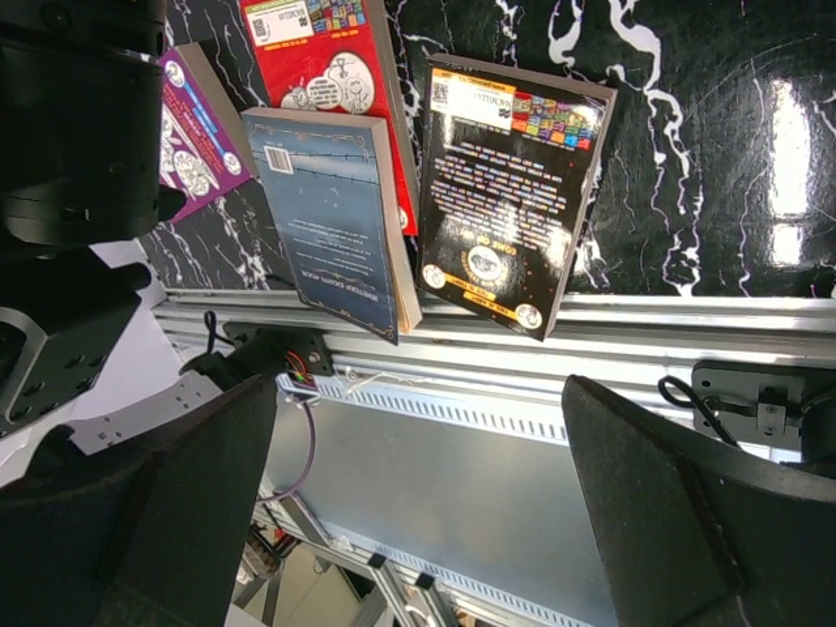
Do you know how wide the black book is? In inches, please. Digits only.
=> 5.1
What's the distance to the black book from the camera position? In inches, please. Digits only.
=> 14.6
